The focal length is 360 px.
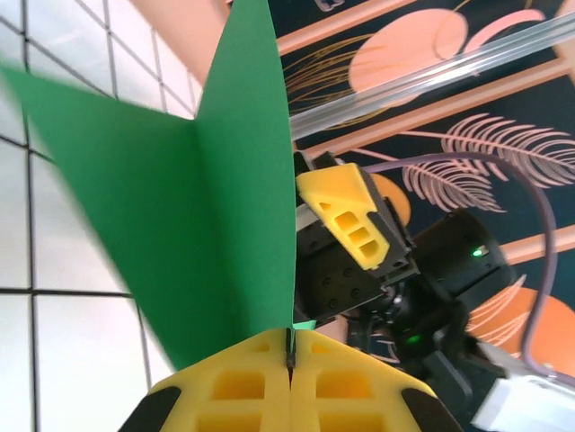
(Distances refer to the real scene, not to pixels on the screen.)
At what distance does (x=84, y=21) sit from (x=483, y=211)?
0.748 m

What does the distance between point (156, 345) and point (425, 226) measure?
62.7cm

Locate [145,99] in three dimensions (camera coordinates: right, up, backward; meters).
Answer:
(-0.172, 0.145, -0.434)

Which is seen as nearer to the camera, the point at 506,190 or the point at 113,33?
the point at 113,33

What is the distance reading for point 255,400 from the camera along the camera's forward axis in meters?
0.060

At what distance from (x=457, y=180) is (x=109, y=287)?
0.726 m

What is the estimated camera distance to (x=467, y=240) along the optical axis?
0.872ft

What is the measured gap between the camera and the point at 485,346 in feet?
1.033

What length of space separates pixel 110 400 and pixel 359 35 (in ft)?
2.235

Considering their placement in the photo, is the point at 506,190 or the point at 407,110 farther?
the point at 407,110

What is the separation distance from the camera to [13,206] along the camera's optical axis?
0.725 feet

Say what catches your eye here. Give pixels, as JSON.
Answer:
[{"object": "paper", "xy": [207, 207]}]

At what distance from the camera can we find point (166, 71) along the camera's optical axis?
52.0cm

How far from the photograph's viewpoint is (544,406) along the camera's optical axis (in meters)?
0.278

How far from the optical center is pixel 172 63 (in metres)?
0.554

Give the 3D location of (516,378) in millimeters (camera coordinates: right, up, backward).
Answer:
(182, -127, -278)

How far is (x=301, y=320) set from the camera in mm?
220
